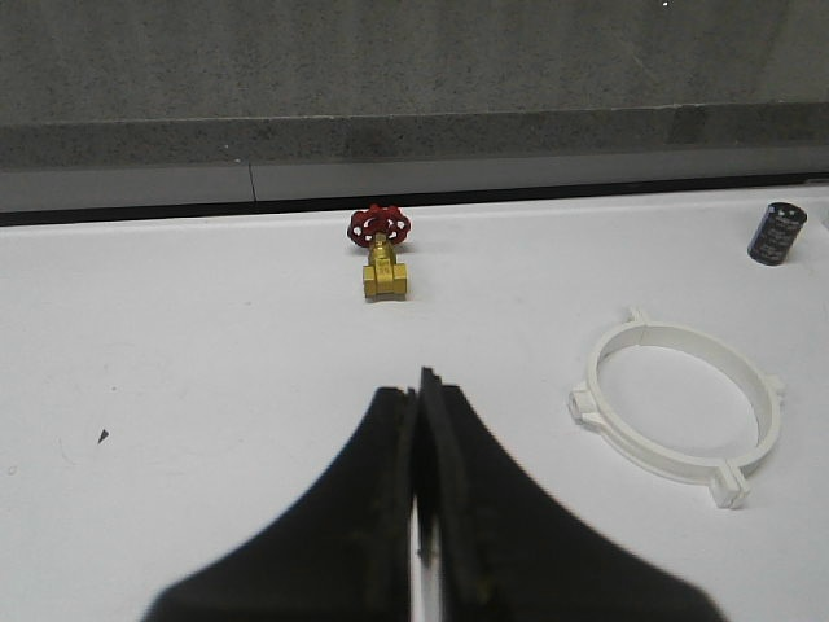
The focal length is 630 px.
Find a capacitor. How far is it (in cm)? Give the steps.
Position in the image: (784, 219)
Edge pixels: (762, 262), (790, 205)
Size in the image = sqrt((790 - 762)**2 + (262 - 205)**2) = 64 px
Real size ~ 5.1 cm
Distance from the camera = focal length * real size / size in the image = 630 * 5.1 / 64 = 50.2 cm
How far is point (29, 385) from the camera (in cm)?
42.8
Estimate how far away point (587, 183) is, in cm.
61.1
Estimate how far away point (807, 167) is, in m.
0.638
